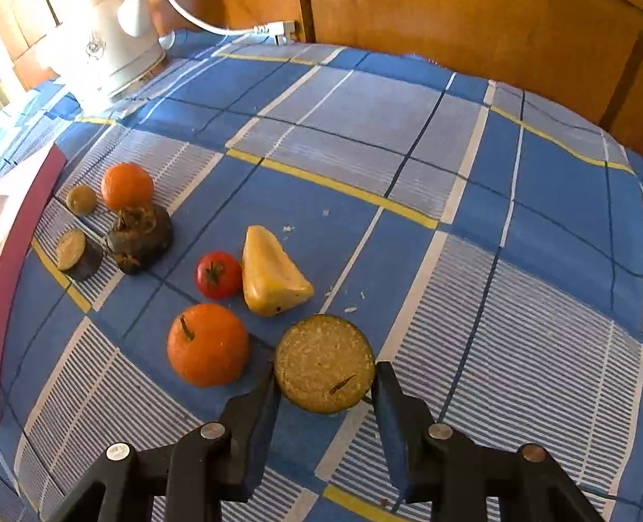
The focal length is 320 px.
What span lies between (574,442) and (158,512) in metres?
0.223

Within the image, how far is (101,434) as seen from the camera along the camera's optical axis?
0.431 feet

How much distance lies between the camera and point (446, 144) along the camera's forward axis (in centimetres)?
22.0

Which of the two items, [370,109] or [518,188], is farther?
[370,109]

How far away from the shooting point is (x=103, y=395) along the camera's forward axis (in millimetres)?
144

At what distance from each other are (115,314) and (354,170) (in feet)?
0.602

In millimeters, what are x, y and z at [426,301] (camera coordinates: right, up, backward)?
(55, -21, -161)

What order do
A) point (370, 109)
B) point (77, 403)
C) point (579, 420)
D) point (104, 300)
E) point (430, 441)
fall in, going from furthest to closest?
point (370, 109) → point (104, 300) → point (77, 403) → point (579, 420) → point (430, 441)

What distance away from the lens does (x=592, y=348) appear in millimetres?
135

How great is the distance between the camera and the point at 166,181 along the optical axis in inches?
8.95

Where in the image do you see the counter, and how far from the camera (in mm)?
(516, 191), 194 mm

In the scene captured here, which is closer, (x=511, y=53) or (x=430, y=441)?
(x=430, y=441)

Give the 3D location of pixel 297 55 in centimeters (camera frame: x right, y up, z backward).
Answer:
(-2.8, 24.1, -31.9)

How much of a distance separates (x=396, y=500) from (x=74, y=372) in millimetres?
199

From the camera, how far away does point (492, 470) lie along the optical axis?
0.059 m

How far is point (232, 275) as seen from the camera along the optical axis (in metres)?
0.158

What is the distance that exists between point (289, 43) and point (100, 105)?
27.0 centimetres

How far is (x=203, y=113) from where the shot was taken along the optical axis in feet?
0.883
